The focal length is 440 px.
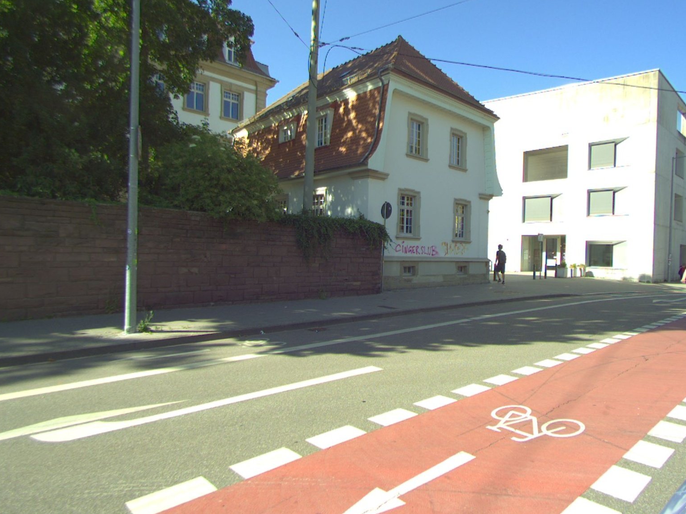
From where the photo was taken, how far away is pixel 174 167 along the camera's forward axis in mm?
11865

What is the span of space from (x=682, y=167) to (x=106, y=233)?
40.2m

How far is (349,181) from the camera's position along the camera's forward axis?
682 inches

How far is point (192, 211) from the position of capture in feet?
36.2

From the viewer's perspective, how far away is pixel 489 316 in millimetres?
11369

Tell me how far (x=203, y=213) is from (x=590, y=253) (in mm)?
30125

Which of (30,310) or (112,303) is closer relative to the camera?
(30,310)

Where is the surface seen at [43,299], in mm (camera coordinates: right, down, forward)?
(-6075, 835, 9089)

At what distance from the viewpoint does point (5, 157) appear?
10.2 meters

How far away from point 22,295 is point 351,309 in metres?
7.11

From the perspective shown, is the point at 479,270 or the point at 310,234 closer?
the point at 310,234

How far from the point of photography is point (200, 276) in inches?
444

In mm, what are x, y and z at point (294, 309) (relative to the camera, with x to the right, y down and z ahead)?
(-1232, 1276, 11226)

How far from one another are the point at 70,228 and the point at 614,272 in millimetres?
32640

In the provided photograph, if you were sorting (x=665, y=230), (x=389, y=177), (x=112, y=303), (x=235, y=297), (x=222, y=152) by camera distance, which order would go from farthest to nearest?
(x=665, y=230) > (x=389, y=177) > (x=235, y=297) > (x=222, y=152) > (x=112, y=303)

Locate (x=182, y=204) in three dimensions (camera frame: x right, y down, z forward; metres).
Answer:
(-4.02, -1.26, 11.19)

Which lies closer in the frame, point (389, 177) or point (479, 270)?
point (389, 177)

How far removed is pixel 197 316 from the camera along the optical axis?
974 centimetres

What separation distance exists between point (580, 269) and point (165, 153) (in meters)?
29.1

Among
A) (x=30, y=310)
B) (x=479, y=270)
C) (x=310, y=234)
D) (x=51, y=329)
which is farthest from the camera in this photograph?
(x=479, y=270)

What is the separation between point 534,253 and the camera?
36922 mm

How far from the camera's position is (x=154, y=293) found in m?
10.6

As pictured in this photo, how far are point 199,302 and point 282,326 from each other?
309 cm
